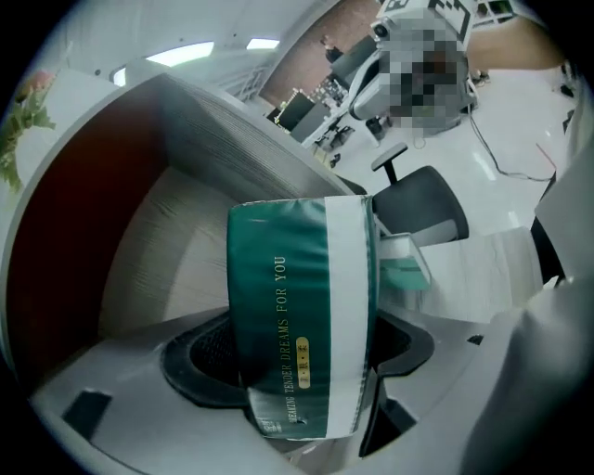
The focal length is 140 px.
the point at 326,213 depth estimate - 3.1 inches
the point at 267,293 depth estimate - 3.1 inches
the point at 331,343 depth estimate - 2.9 inches
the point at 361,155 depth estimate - 78.2 inches
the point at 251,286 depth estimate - 3.2 inches
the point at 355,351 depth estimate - 2.8 inches
